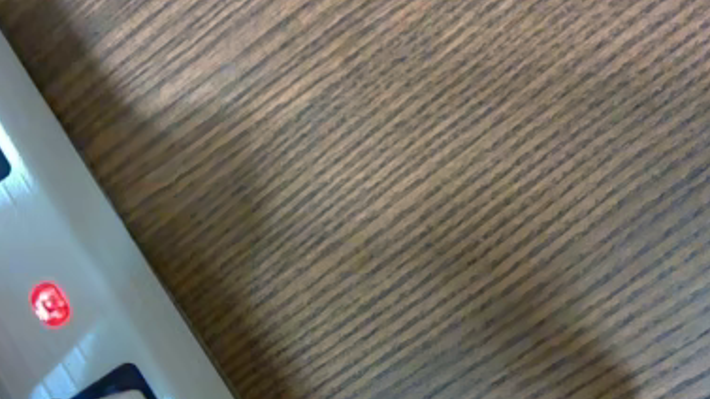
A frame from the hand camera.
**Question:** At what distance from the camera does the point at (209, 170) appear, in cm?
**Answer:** 12.0cm

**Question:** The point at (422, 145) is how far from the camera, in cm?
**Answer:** 11.0cm

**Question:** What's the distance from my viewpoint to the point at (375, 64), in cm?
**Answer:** 11.3cm

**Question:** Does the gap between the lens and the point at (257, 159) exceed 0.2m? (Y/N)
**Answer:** N

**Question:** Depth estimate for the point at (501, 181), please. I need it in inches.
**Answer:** 4.2in

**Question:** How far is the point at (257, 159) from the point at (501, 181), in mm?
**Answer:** 46mm

